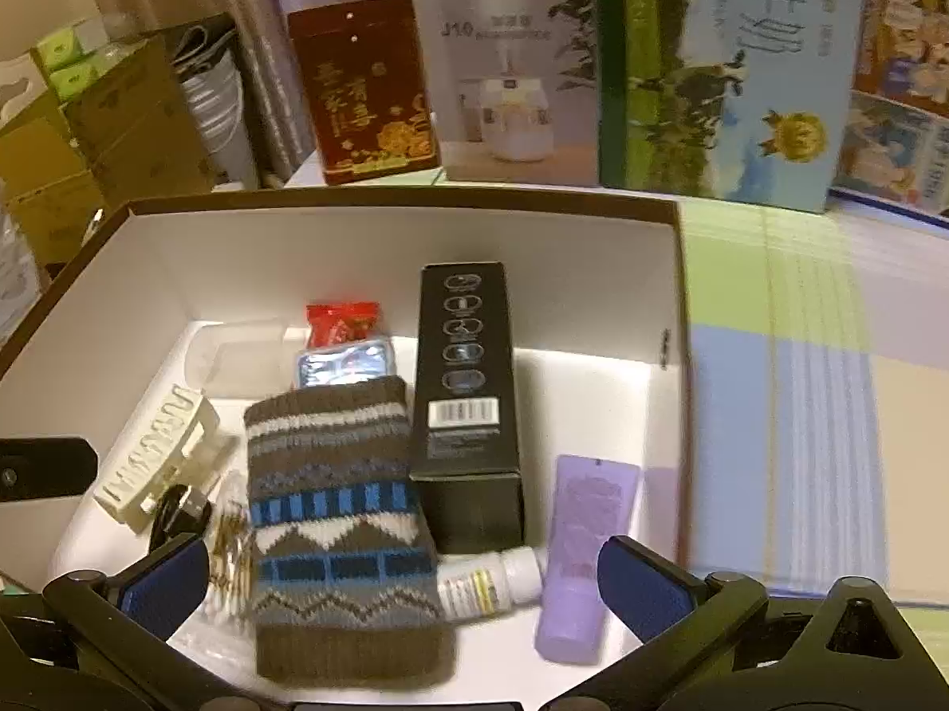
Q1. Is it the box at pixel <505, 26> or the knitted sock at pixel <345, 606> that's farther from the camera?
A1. the box

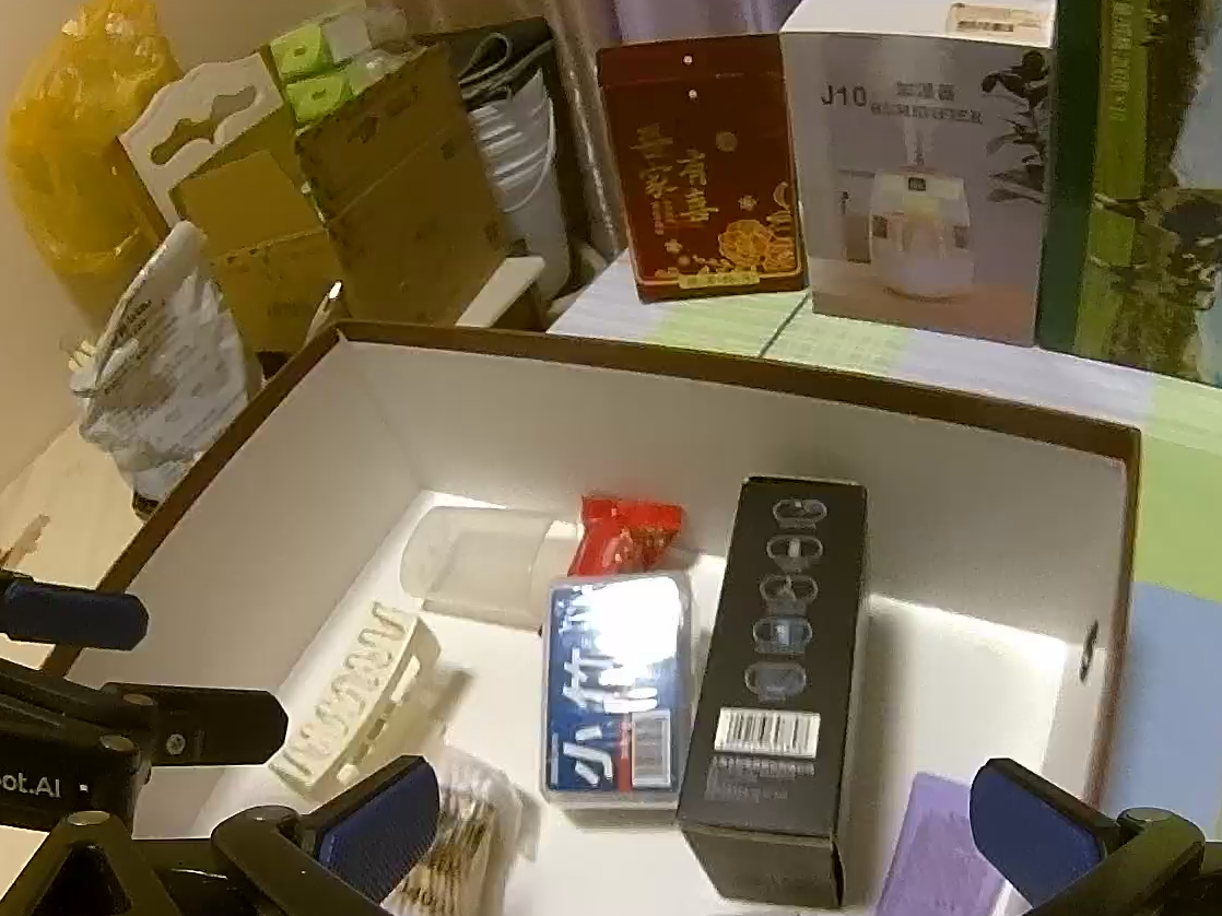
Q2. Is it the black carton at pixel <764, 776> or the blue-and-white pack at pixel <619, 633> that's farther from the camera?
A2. the blue-and-white pack

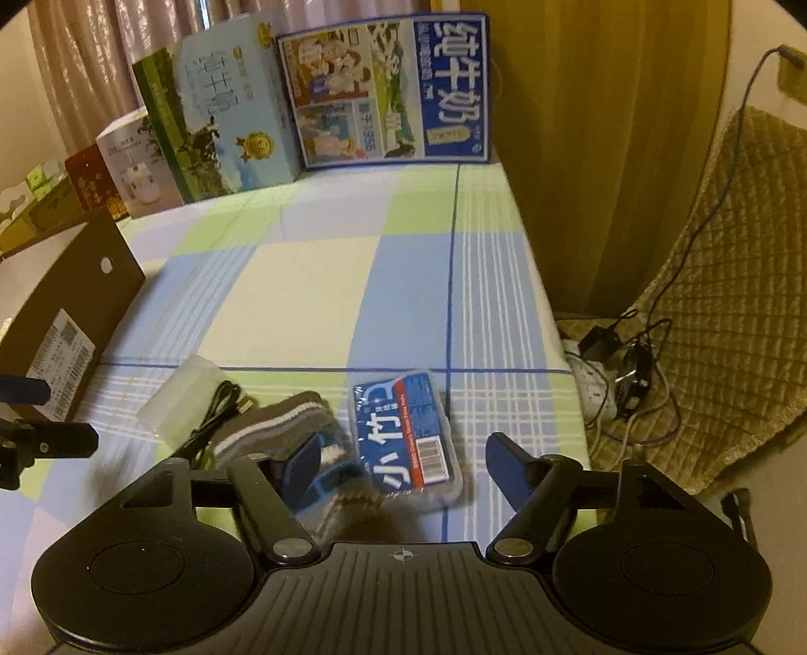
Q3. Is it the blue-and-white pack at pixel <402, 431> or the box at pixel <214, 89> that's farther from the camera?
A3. the box

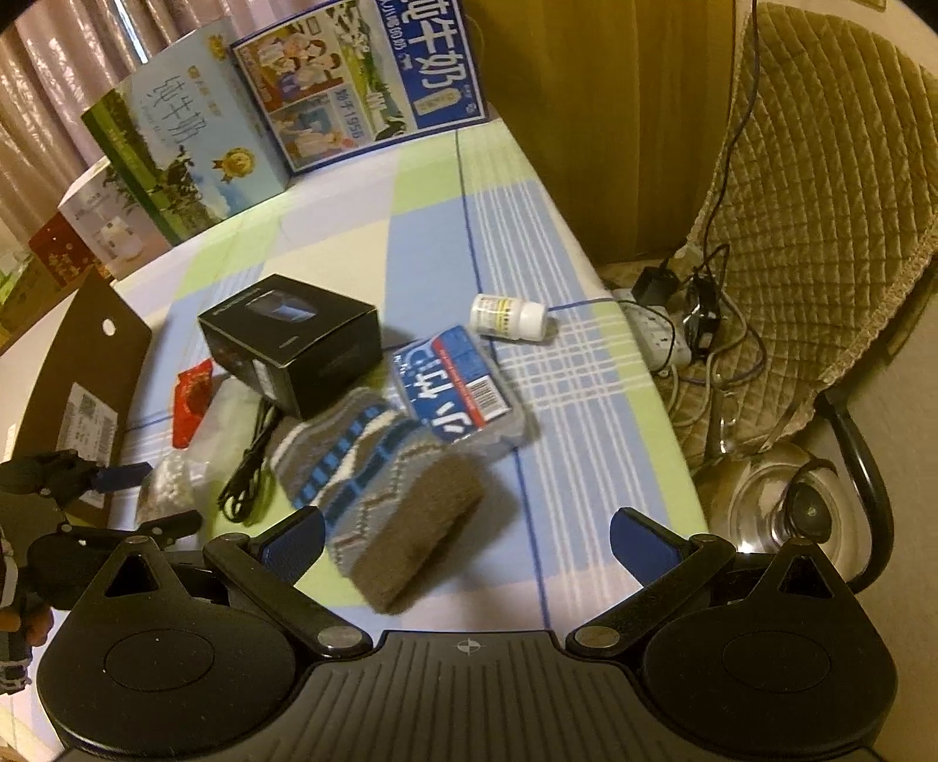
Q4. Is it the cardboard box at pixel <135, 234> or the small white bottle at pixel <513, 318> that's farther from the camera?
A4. the cardboard box

